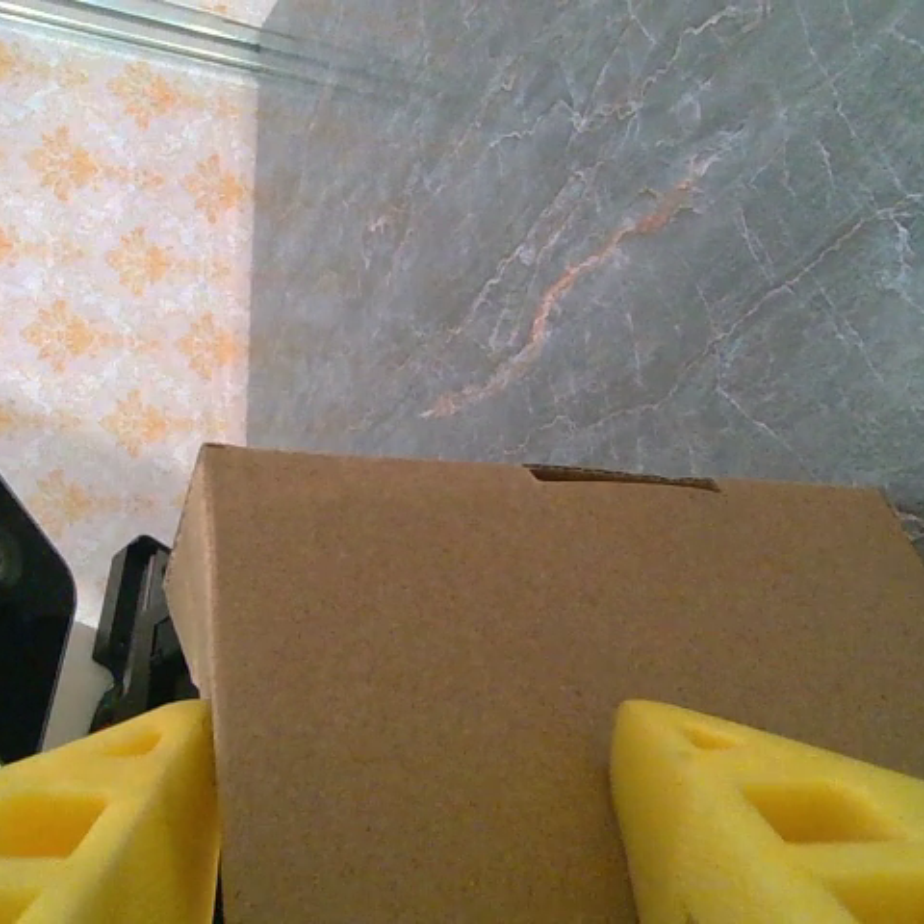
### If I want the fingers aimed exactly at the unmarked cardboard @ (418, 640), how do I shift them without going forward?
Left 0.1 cm, up 1.2 cm

